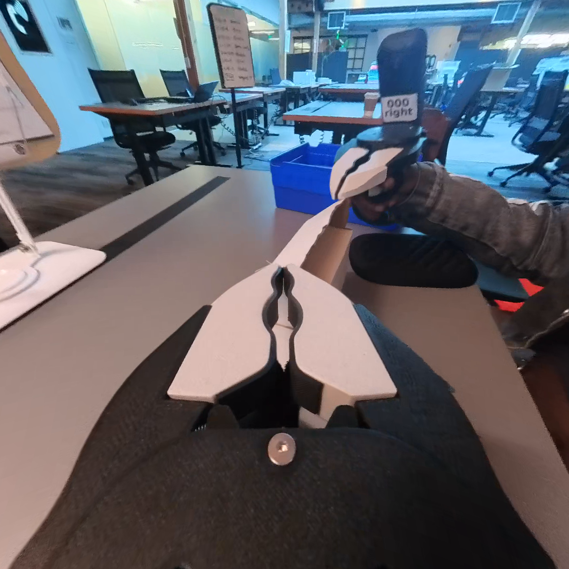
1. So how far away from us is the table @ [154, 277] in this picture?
The depth is 0.361 m.
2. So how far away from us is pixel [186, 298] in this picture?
The depth is 0.325 m.
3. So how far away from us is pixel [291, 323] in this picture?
The depth is 0.105 m.
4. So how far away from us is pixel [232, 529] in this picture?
The depth is 0.040 m.
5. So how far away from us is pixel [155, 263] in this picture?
The depth is 0.387 m.
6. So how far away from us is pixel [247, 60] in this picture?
The depth is 1.401 m.
